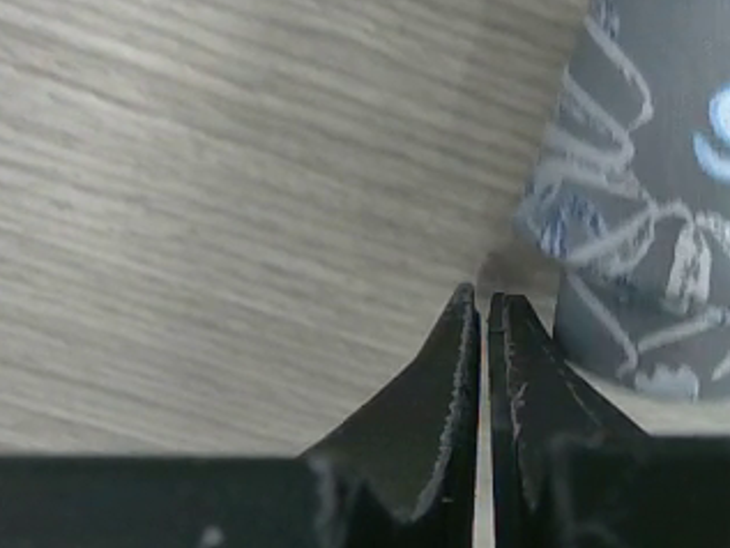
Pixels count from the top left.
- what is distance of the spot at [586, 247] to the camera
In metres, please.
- Around 0.128 metres.
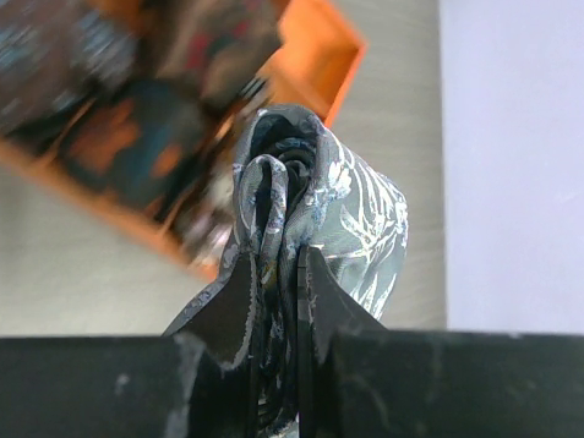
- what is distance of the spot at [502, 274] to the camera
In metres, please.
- Around 0.608 metres.
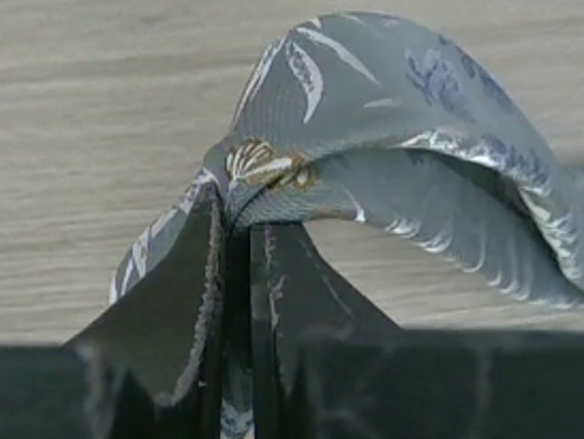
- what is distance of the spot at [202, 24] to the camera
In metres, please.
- Around 0.323 metres.
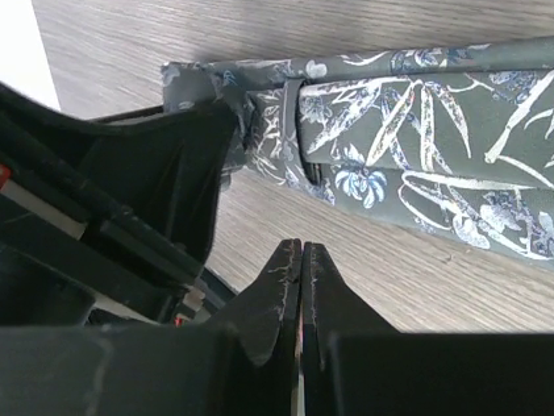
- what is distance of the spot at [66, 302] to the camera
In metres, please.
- Around 0.156 metres.
